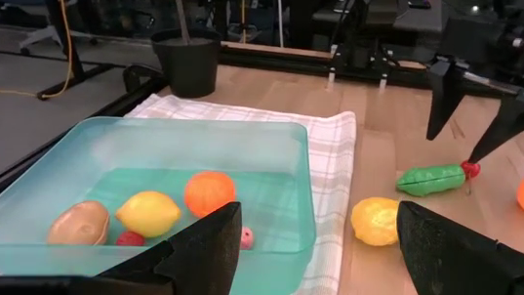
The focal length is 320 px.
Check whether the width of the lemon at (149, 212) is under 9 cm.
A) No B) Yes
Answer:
B) Yes
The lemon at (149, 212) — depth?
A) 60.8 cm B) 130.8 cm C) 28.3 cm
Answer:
C) 28.3 cm
